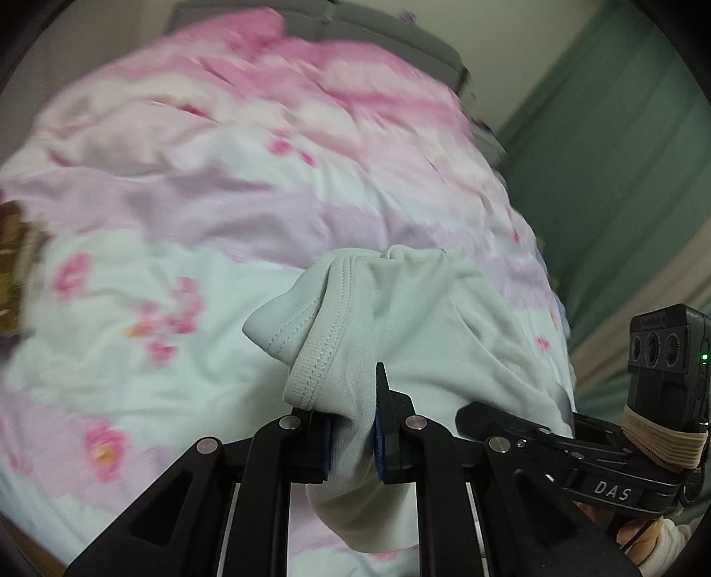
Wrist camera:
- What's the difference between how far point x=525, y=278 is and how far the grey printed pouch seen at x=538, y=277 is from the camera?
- This photo doesn't show any grey printed pouch.
- Tell me the distance from the viewpoint to point x=229, y=410.
- Estimated at 27.2cm.
- Is the floral quilt seen at x=133, y=311 set back farther from the camera than point x=575, y=313? (Y/N)
- N
- How far away from the viewer does point x=286, y=233 sit?
- It's roughly 35.2cm from the lens.
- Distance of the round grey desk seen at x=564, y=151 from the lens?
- I can't see the round grey desk here.
